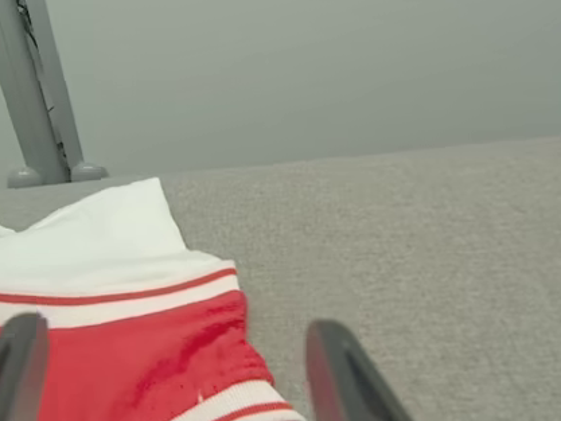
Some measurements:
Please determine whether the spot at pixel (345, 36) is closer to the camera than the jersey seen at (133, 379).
No
